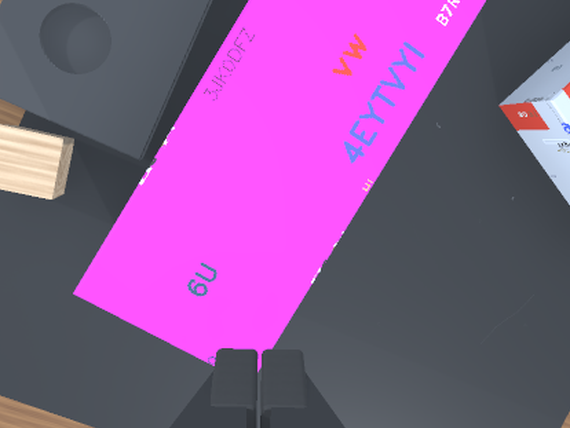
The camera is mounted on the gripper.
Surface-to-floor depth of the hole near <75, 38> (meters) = 0.005
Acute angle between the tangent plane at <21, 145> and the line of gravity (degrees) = 90
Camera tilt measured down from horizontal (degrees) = 76
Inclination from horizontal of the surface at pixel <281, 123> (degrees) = 0
